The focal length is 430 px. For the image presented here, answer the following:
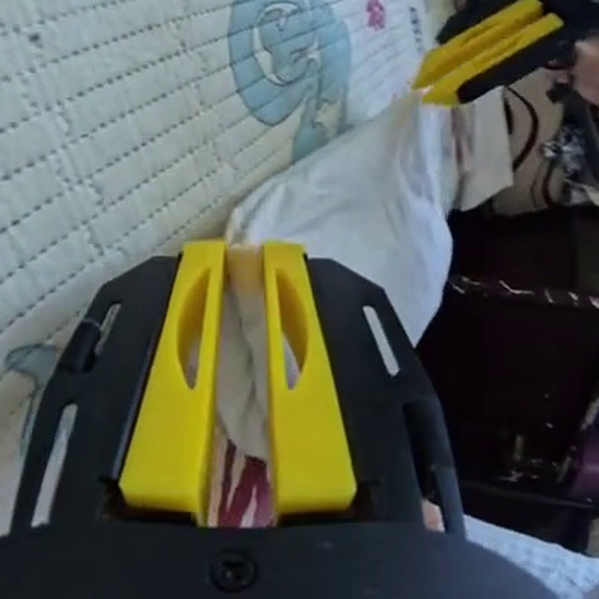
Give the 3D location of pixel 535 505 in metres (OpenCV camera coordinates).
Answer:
(0.550, 0.486, 0.867)

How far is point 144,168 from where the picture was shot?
14.3 centimetres

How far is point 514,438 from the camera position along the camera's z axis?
0.903 meters

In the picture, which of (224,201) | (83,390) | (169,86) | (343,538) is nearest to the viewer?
(343,538)

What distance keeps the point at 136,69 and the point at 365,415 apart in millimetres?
133

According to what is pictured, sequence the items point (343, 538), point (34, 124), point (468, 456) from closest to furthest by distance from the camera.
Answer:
point (343, 538)
point (34, 124)
point (468, 456)

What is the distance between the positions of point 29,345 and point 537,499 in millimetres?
1071

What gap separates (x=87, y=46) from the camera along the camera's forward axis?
4.33 inches

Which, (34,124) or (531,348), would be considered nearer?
(34,124)

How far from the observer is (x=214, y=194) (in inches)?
7.05

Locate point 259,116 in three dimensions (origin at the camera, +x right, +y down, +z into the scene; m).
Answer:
(-0.018, -0.089, 0.196)

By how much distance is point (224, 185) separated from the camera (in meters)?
0.184

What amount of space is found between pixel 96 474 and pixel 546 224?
3.239ft

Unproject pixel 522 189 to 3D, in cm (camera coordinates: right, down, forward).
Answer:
(48.9, -22.1, 84.8)

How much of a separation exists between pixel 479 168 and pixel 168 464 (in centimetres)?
80.3

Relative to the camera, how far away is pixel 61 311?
126 mm

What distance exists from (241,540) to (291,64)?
22.6 cm

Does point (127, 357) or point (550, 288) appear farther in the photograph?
point (550, 288)

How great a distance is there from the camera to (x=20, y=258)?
4.33 inches

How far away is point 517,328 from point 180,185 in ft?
2.420

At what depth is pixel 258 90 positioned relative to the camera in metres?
0.190

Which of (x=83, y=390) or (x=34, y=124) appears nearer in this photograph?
(x=83, y=390)

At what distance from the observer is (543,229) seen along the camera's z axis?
33.09 inches
